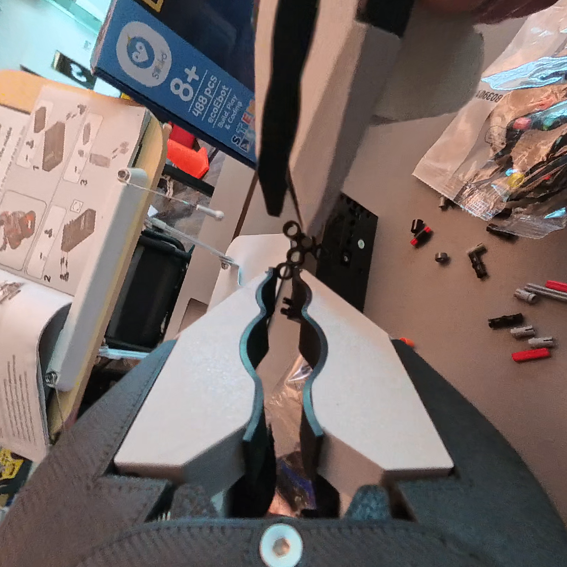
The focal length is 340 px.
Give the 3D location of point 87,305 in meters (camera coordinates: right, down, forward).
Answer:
(-0.174, 0.022, 0.304)

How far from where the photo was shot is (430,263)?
241 millimetres

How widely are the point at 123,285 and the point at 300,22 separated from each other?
1.46 m

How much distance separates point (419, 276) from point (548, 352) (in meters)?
0.09

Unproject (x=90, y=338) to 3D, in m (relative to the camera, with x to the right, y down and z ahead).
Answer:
(-0.178, 0.053, 0.314)

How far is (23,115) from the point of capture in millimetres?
360

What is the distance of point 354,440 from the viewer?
0.215ft

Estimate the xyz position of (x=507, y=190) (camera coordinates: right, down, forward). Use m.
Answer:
(0.130, -0.052, 0.204)

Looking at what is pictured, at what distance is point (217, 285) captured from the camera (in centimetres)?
50.8

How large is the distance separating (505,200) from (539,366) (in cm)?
9.5

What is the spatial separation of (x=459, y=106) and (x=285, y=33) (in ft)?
0.22

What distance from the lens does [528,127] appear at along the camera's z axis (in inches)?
8.00

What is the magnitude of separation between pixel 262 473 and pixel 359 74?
273 mm

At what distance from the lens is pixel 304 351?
4.17 inches

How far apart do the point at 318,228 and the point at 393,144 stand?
0.735ft

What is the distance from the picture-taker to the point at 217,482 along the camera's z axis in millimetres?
66

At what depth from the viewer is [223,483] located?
6.8 centimetres

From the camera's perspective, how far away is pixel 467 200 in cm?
22.3
